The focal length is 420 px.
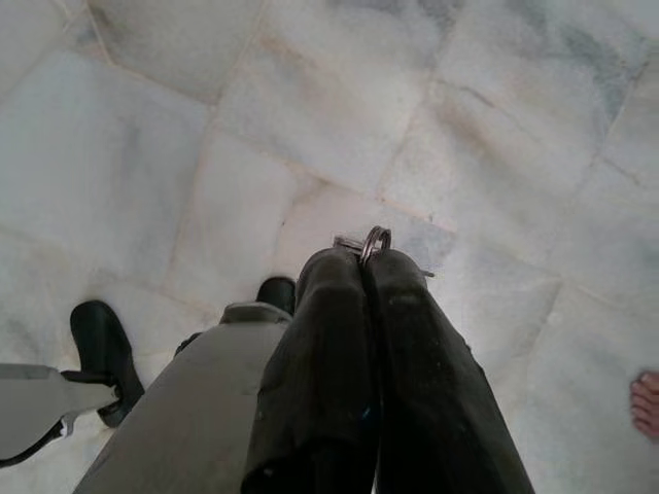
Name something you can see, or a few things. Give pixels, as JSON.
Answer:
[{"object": "key ring", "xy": [374, 242]}]

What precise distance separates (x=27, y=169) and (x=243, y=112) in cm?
33.4

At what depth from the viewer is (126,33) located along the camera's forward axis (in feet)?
2.040

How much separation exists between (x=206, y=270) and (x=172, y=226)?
82 millimetres

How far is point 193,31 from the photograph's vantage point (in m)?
0.621

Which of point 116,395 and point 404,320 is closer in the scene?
point 404,320

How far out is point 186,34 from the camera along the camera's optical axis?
62.2cm

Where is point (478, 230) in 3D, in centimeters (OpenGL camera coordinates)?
(23.0, 1.2, -63.6)

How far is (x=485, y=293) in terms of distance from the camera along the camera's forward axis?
639 mm

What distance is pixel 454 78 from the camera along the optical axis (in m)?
0.629

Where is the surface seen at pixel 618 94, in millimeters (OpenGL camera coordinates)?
(448, 221, -640)

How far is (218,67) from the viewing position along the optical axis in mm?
622

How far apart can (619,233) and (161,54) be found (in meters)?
0.751

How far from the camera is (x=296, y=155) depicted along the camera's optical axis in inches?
24.66

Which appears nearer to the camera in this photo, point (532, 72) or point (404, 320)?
point (404, 320)

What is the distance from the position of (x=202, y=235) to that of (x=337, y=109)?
27.6 centimetres

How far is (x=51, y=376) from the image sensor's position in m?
0.450
